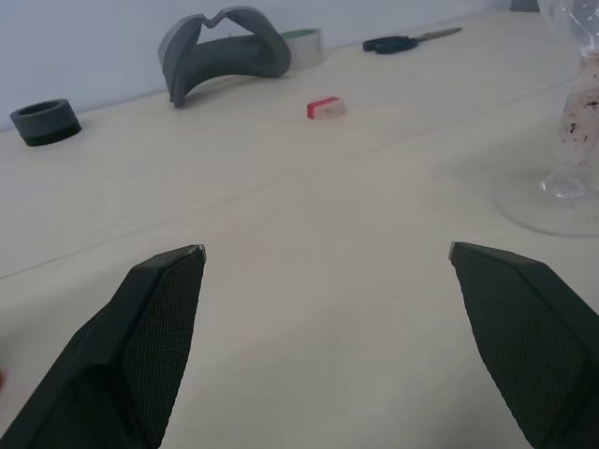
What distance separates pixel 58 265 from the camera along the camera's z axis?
8.99 inches

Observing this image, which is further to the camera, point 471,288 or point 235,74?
point 235,74

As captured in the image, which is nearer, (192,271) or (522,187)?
(192,271)

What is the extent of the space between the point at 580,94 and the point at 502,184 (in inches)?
2.65

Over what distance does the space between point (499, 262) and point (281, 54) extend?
47.7cm

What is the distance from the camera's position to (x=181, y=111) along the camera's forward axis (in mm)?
454

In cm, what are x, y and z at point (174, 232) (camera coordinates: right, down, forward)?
(-7.9, 0.3, 23.8)

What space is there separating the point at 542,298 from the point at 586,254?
0.142 meters

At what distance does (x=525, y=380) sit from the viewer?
0.228 ft

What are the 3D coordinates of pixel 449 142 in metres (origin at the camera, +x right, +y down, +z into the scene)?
(0.117, -0.066, 0.282)

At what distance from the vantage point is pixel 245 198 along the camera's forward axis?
0.259m

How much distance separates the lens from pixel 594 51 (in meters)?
0.159

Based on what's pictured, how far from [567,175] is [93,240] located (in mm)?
287

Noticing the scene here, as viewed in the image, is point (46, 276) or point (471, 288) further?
point (46, 276)

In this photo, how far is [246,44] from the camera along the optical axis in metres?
0.495

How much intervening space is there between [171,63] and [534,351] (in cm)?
46.7

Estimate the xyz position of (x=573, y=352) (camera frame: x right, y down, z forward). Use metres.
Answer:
(0.045, 0.020, 0.059)

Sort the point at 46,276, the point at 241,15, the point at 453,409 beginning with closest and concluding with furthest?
the point at 453,409 → the point at 46,276 → the point at 241,15

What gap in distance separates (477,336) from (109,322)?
8.0 cm

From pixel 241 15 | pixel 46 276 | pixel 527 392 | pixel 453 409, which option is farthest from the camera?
pixel 241 15

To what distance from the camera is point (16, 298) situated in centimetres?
20.7

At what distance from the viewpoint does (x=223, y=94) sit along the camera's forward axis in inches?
19.27

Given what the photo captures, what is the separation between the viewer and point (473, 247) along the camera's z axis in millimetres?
92
